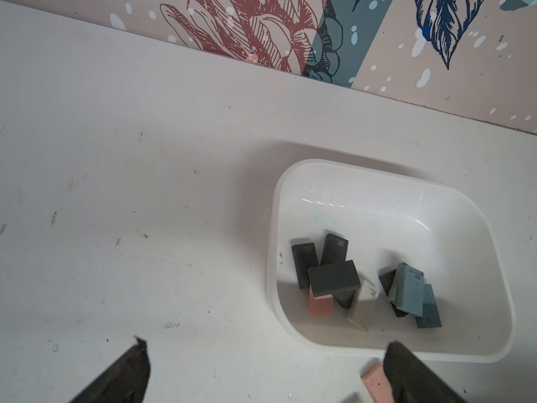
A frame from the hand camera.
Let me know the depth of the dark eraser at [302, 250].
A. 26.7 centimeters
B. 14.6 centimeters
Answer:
A
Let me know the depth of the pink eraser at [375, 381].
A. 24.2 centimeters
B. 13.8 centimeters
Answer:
A
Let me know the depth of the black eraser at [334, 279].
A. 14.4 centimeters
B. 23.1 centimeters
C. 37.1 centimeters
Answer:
B
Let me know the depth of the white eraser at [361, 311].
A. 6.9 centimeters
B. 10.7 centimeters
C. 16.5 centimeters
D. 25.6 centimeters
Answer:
D
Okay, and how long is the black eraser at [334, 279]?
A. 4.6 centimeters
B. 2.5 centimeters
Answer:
A
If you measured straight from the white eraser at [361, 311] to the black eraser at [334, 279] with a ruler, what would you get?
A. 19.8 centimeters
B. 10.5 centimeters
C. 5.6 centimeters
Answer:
C
